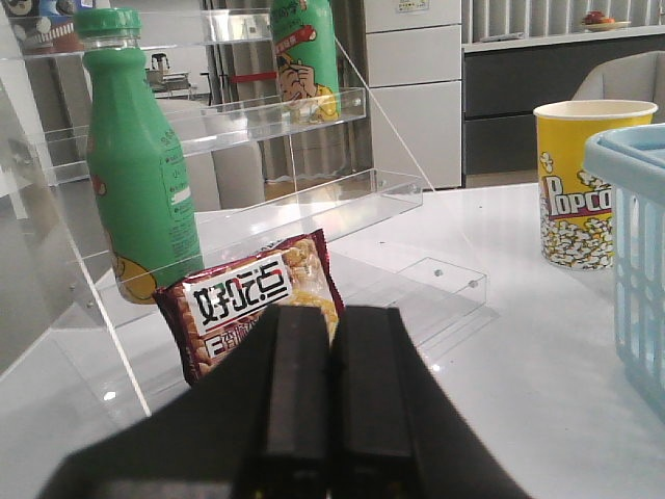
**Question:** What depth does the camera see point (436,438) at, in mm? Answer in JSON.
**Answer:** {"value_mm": 73}

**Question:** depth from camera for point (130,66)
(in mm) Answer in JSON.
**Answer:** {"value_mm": 344}

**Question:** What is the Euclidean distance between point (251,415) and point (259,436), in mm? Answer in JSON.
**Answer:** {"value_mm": 3}

